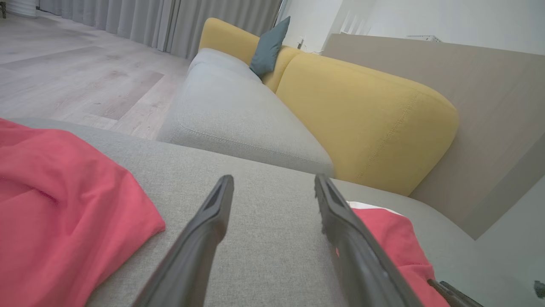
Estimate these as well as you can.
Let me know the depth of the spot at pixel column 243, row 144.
About 0.578 m.
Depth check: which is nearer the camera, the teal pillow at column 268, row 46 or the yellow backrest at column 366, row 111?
The yellow backrest.
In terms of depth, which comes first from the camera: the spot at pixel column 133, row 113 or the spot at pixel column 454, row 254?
The spot at pixel column 454, row 254.
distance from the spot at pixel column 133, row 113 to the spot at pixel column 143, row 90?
About 0.461 m.
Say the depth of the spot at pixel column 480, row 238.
About 0.766 m.
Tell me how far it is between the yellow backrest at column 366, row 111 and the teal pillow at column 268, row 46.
About 1.322 m.
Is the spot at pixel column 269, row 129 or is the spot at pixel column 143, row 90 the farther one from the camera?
The spot at pixel column 143, row 90.
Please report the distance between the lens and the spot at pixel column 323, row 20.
About 1.794 m.
